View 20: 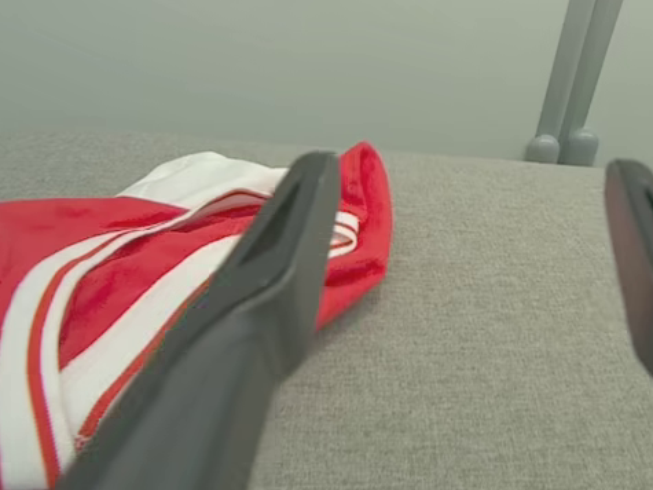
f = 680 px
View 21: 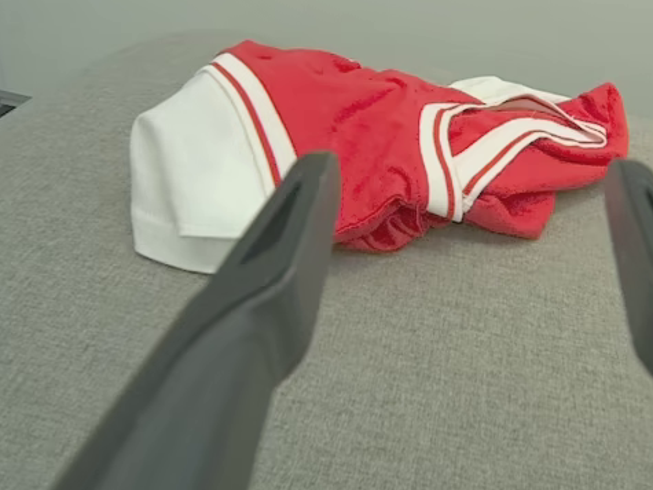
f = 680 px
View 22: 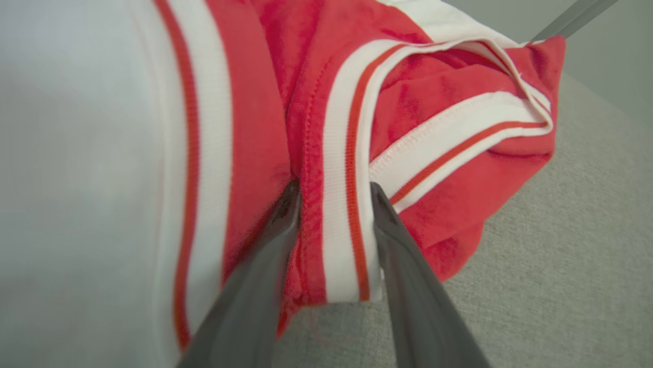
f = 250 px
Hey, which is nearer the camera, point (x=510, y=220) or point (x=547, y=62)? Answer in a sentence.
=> It's point (x=510, y=220).
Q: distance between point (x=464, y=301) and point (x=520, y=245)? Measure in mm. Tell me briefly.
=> 42mm or so.
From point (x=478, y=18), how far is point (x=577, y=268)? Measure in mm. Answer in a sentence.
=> The distance is about 181mm.
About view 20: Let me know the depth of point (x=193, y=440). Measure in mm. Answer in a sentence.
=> That's 69mm.
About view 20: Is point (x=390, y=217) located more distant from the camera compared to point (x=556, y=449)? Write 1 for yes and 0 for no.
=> 1
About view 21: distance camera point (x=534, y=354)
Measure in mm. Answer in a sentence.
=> Its depth is about 275mm.
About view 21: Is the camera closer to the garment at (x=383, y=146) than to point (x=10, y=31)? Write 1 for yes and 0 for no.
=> 1
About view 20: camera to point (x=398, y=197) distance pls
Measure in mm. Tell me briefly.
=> Roughly 367mm from the viewpoint.
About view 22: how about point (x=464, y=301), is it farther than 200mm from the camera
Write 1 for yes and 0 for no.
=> 0
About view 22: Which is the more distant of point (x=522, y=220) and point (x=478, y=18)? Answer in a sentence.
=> Point (x=478, y=18) is the more distant one.
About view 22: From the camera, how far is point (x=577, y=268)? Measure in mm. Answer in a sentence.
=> That's 117mm.
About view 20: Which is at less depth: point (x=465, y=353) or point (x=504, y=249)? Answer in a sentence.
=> That's point (x=465, y=353).
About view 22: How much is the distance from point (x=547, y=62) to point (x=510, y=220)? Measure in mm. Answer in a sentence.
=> They're about 139mm apart.
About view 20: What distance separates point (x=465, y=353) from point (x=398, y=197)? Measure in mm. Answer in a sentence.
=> My estimate is 120mm.
